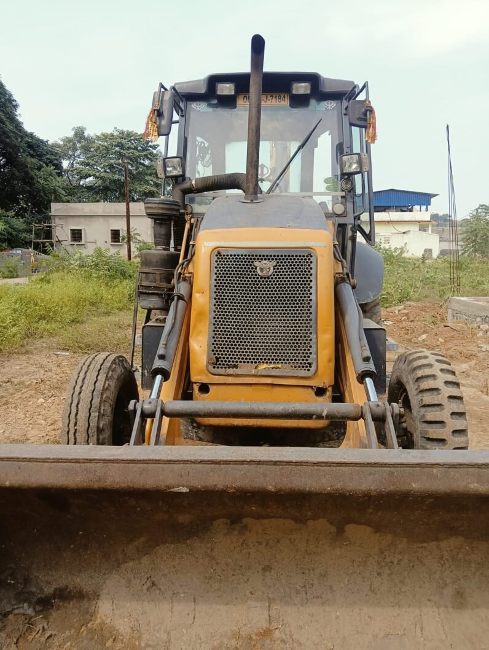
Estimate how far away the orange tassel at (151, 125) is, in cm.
428.1
